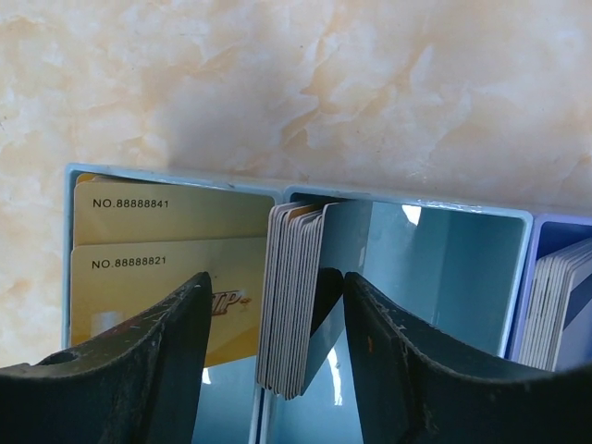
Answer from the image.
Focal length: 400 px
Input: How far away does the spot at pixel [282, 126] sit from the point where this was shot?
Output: 19 cm
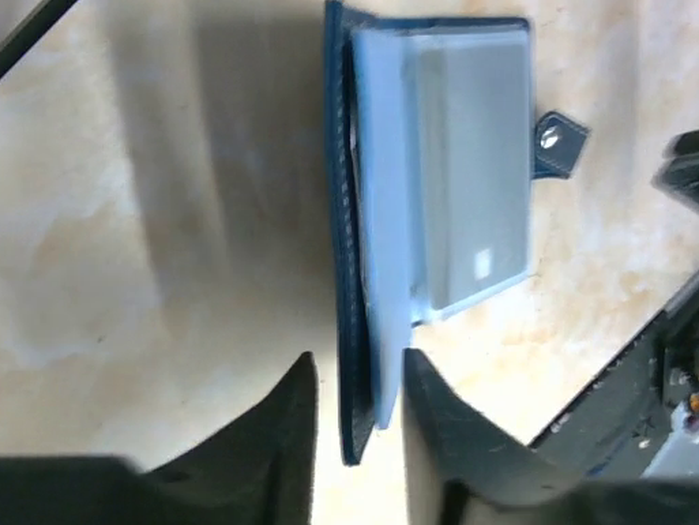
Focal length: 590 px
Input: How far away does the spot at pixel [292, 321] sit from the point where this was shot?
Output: 18 cm
